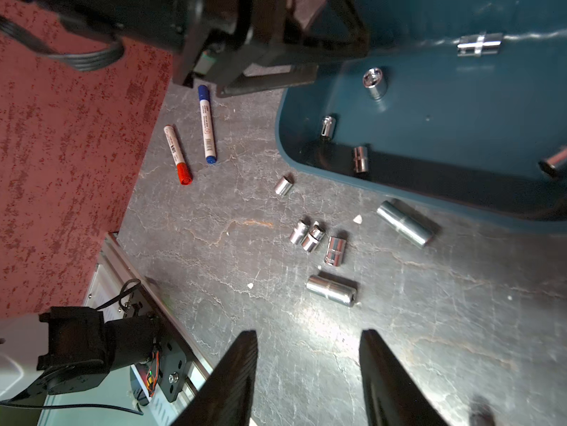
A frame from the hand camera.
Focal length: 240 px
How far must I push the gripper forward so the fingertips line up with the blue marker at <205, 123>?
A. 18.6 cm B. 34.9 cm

B

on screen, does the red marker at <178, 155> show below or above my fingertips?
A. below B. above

B

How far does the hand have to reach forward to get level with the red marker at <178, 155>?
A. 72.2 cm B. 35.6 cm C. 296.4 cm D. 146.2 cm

B

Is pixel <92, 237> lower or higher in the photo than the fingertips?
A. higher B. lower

A

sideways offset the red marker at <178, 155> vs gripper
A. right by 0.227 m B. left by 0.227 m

B

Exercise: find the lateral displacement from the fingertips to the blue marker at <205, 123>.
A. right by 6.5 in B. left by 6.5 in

B

